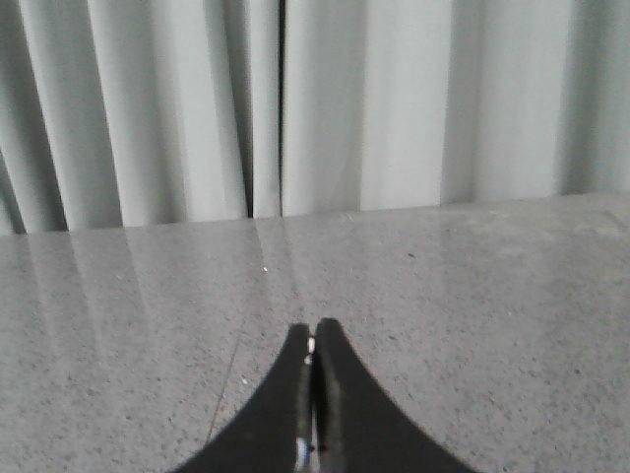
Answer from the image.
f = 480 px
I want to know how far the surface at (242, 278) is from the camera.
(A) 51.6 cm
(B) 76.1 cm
A
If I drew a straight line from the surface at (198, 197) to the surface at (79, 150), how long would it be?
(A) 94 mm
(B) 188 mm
B
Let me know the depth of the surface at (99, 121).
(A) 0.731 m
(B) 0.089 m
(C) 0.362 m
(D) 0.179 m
A
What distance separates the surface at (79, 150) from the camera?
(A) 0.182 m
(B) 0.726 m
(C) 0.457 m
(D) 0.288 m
B
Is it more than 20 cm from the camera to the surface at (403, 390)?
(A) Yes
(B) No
A
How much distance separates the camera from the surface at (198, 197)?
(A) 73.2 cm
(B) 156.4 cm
A
